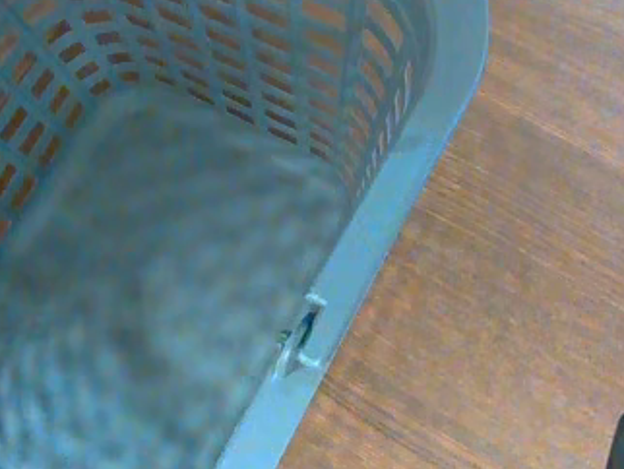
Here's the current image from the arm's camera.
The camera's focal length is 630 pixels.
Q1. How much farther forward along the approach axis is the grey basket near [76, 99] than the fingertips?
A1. 40.3cm

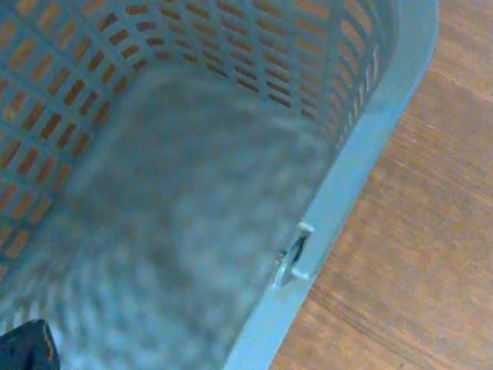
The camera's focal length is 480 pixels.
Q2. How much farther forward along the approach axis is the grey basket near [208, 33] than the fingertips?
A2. 36.0cm

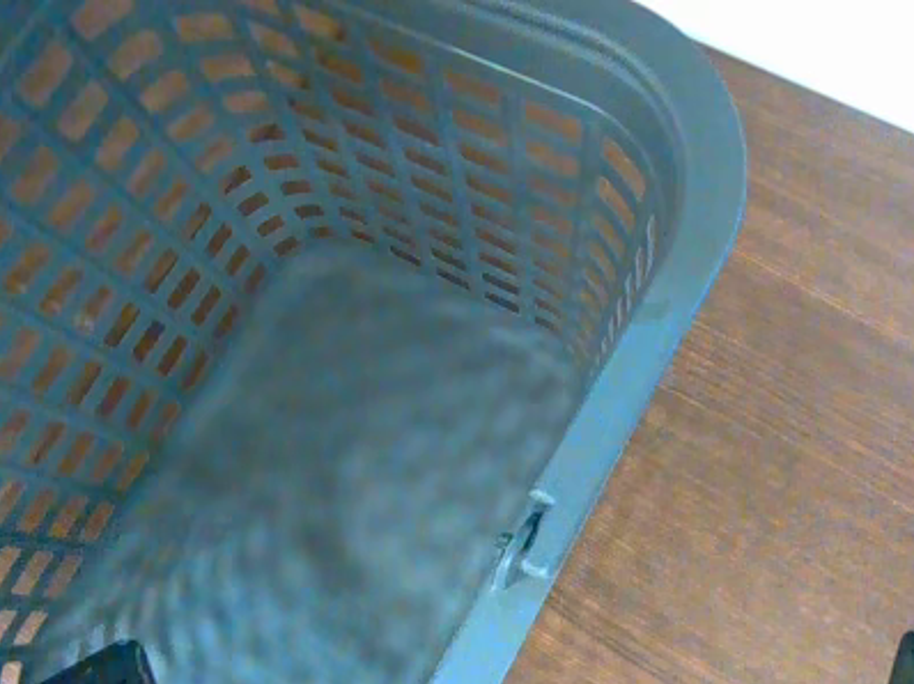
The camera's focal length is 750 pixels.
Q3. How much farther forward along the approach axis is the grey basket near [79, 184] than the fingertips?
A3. 28.8cm

